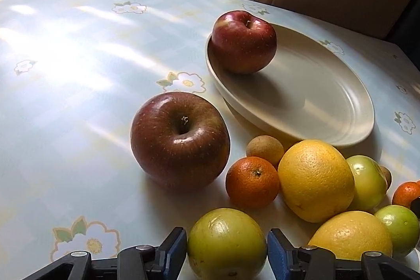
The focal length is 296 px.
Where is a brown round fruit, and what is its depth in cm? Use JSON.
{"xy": [264, 151], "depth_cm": 22.7}
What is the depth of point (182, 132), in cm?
17.5
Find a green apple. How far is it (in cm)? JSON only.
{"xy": [365, 182], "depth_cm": 21.7}
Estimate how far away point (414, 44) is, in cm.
57.3
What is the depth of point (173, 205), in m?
0.203
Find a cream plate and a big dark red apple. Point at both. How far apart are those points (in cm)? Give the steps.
Cream plate: at (328, 103), depth ≈ 32.1 cm
Big dark red apple: at (181, 144), depth ≈ 16.8 cm
Gap in the image plane ≈ 15.6 cm
Depth gap = 32.1 - 16.8 = 15.3 cm
Total distance = sqrt(gap in the image plane^2 + depth gap^2) = sqrt(15.6^2 + 15.3^2) = 21.9 cm
